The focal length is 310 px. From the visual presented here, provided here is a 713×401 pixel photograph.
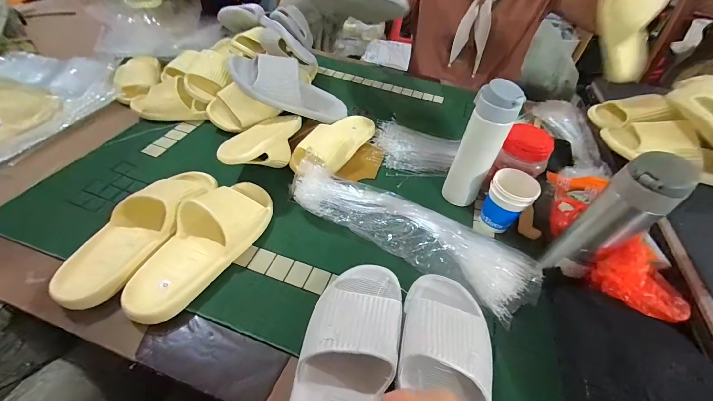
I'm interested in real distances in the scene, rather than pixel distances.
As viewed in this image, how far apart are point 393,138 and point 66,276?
59.7cm

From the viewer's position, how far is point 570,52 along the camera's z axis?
1.211m

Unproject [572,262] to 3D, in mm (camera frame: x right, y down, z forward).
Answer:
(316, 91, 449)

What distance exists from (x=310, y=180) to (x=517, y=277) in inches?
14.22

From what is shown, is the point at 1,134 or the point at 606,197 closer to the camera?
the point at 606,197

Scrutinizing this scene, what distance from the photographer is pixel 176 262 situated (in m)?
0.425

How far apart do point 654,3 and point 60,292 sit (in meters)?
1.032

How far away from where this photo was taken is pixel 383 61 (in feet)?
7.933

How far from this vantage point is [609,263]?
0.410 m

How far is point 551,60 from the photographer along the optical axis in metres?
1.228

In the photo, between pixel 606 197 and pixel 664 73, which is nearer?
pixel 606 197

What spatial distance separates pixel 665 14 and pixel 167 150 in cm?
189.5

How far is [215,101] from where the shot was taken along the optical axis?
2.248 feet

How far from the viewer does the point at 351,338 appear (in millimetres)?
339

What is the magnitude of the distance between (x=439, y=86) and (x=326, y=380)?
875 mm

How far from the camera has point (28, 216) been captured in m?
0.558

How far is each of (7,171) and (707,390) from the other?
1.115m

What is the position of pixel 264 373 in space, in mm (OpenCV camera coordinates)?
(-110, 208, 367)

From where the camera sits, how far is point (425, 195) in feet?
1.990

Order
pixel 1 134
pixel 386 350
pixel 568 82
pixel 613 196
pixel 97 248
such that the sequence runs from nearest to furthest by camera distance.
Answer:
1. pixel 386 350
2. pixel 613 196
3. pixel 97 248
4. pixel 1 134
5. pixel 568 82

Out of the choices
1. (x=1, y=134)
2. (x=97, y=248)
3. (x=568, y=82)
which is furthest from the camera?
(x=568, y=82)

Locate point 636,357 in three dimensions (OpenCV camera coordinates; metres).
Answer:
(0.298, 0.168, 0.326)

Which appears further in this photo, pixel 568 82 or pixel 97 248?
pixel 568 82
